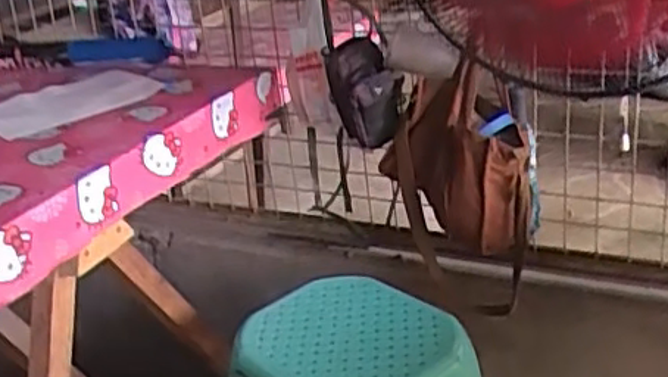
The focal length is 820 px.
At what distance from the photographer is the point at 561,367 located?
1.505 meters

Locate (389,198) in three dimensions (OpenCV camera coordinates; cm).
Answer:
(10.7, 1.9, 159.4)

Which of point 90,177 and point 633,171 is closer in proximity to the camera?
point 90,177

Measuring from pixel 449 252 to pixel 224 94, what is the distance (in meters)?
0.514

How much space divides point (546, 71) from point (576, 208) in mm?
243

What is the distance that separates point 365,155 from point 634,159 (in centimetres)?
48.2

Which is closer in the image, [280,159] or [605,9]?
[605,9]

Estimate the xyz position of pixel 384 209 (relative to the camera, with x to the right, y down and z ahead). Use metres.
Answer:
(0.101, 0.042, 1.626)

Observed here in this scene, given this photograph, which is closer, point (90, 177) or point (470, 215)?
point (90, 177)

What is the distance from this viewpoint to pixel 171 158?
1314 millimetres

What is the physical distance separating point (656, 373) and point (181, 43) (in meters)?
1.335

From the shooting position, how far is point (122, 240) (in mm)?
1296

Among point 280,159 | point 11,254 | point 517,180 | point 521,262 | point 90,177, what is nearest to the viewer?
point 11,254

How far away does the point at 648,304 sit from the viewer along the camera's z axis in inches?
54.79

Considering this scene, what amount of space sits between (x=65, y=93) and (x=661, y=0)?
3.587 ft

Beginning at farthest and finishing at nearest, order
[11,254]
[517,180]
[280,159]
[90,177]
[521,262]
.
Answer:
[280,159] > [521,262] > [517,180] > [90,177] > [11,254]

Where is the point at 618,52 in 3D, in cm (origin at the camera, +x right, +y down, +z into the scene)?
(44.8, -21.4, 127.6)

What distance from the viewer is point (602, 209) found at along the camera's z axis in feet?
4.562

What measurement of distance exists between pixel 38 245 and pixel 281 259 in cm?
67.0

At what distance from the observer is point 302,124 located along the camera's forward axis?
1.573 m

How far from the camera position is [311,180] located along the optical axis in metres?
1.693

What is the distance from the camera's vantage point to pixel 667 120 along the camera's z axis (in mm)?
1261

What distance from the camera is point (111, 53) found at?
1.765 meters
